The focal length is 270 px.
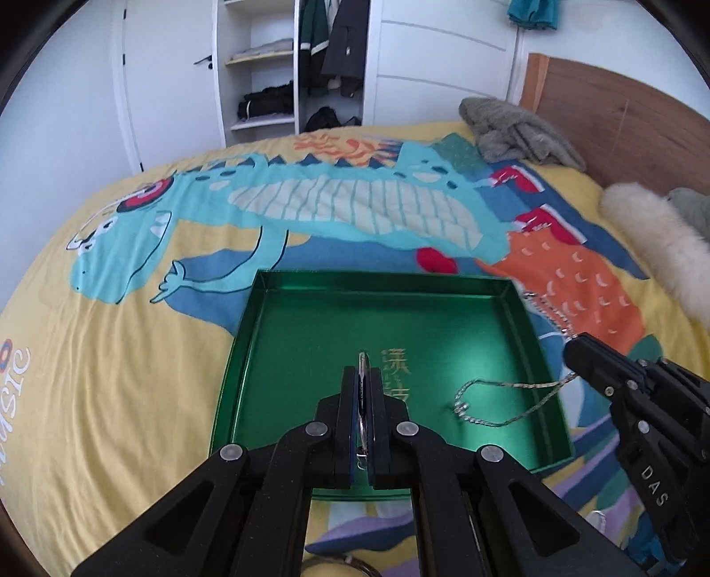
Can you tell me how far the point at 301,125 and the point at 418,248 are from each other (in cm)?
123.4

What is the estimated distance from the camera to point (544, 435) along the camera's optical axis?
0.647 feet

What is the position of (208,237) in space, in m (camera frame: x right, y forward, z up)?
(-0.239, 0.373, 0.102)

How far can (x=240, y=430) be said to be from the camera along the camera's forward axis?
0.650 ft

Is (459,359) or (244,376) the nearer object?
(244,376)

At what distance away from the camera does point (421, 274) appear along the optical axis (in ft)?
0.954

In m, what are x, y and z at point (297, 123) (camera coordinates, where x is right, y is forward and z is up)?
(-0.319, 1.128, 0.893)

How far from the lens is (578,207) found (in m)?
0.379

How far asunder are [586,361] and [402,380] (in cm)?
16.5

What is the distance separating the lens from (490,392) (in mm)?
233

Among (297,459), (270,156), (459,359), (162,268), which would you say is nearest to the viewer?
(297,459)

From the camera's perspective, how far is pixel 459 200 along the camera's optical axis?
47.3 cm

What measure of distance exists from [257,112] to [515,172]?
1295 millimetres

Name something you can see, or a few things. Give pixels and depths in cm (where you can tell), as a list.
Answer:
- brown wooden headboard [621, 111]
- crumpled grey cloth [515, 129]: 48.1 cm
- cream fluffy cushion [652, 240]
- fine silver chain [502, 400]
- large turquoise dinosaur [311, 200]: 43.4 cm
- shallow square green metal tray [311, 355]: 25.4 cm

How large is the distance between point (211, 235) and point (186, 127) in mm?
1661

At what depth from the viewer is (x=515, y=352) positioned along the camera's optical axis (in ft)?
0.854

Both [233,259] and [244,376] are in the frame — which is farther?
[233,259]

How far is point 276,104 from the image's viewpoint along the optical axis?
3.530 feet
